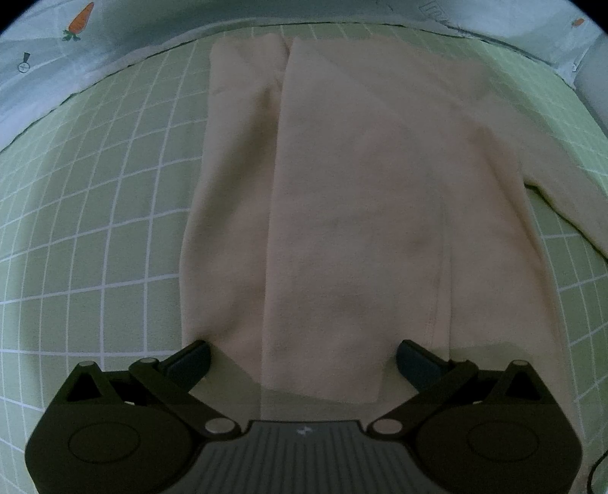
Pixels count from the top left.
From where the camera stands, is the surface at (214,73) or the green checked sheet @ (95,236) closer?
The green checked sheet @ (95,236) is nearer the lens.
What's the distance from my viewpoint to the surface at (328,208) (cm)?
Maybe 15.4 cm.
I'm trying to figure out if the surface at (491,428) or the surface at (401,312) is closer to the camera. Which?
The closer one is the surface at (491,428).
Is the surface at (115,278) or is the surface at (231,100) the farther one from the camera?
the surface at (231,100)
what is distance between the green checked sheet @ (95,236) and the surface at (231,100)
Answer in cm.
Around 14.9 cm, point to point.
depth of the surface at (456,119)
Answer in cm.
Approximately 20.4 cm.
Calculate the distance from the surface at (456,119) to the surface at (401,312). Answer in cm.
Close to 19.7 cm.
